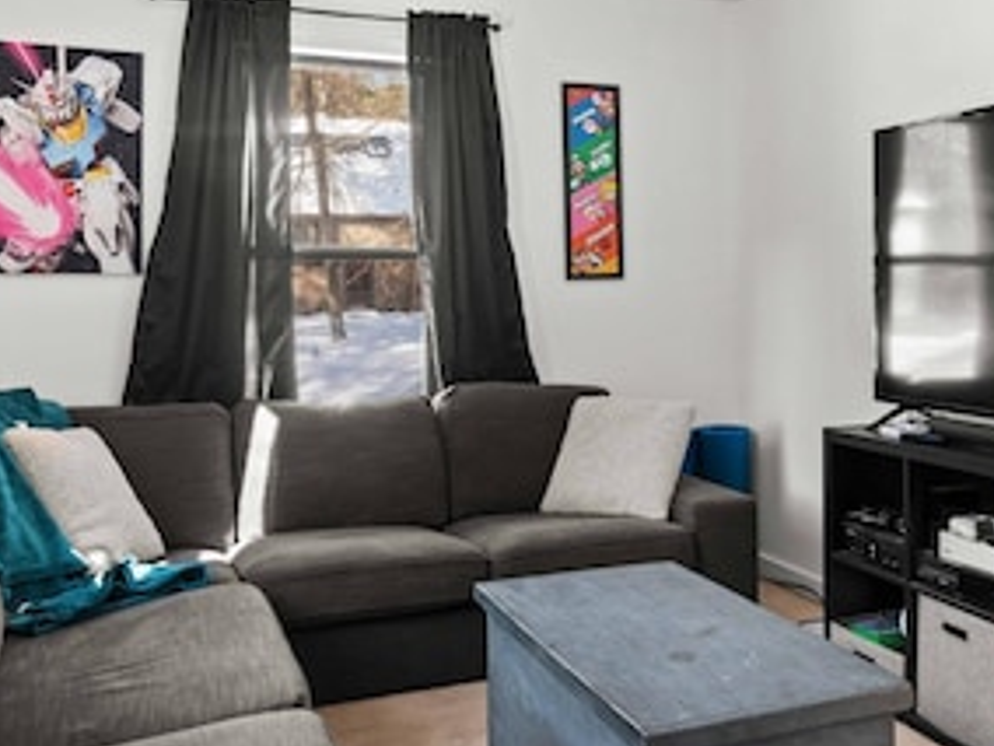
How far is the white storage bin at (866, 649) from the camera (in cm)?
329.1
